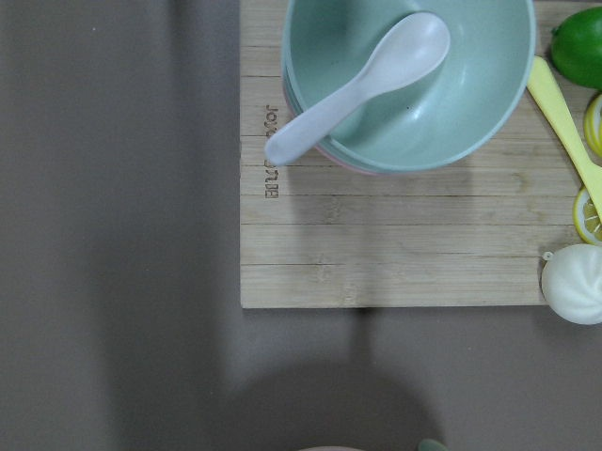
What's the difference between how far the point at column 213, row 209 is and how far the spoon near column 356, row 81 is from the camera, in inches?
3.9
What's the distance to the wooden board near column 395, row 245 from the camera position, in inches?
13.1
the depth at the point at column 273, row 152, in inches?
8.6
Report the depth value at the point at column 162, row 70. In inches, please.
13.2
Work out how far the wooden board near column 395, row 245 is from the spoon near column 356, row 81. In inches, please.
5.5
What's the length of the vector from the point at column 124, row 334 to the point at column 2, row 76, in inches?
8.7
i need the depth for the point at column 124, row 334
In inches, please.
13.2
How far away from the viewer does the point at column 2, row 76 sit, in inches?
13.1
